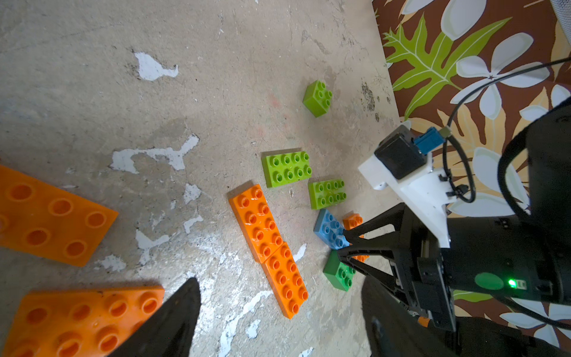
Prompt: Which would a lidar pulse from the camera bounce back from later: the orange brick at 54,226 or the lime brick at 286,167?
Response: The lime brick.

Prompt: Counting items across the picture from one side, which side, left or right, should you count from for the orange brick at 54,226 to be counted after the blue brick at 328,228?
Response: Right.

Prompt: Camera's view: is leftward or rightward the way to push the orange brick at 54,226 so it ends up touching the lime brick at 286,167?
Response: Rightward.

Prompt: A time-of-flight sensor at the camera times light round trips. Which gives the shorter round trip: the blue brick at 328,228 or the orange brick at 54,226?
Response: The orange brick.

